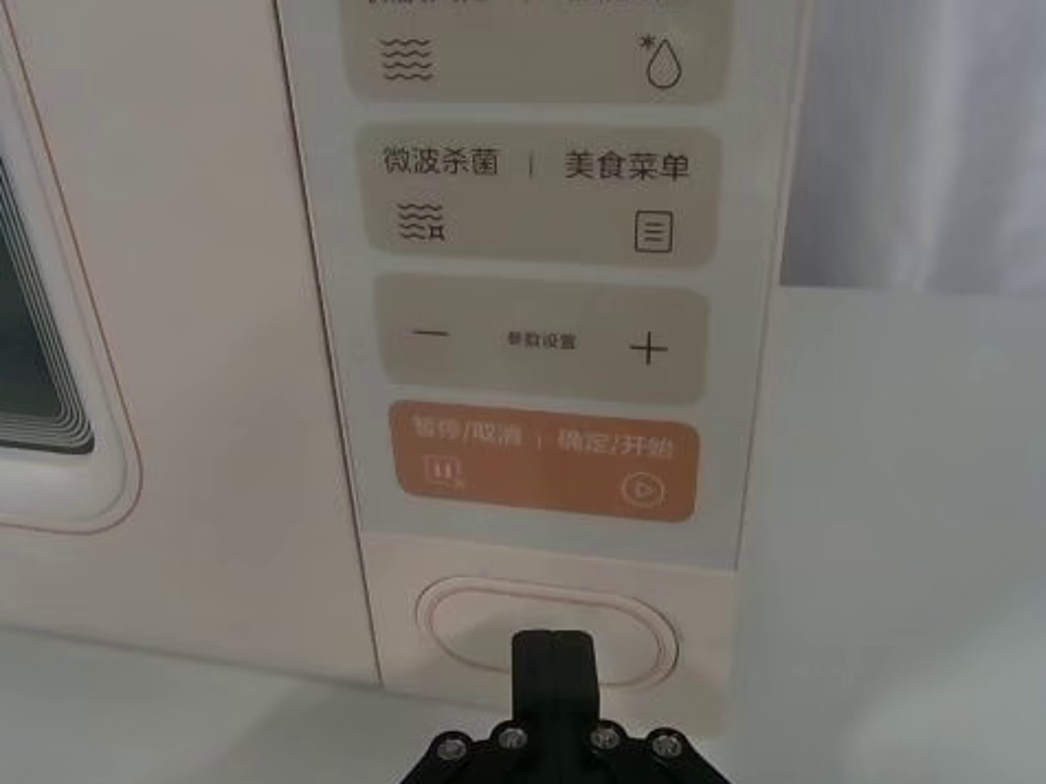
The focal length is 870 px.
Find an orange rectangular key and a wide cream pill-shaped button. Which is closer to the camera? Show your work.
Orange rectangular key: pixel (543, 460), depth: about 16.5 cm
Wide cream pill-shaped button: pixel (469, 624), depth: about 19.2 cm
Depths: 16.5 < 19.2
Closer to the camera: orange rectangular key
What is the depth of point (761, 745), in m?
0.211
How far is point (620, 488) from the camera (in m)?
0.164
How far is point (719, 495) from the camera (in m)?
0.161
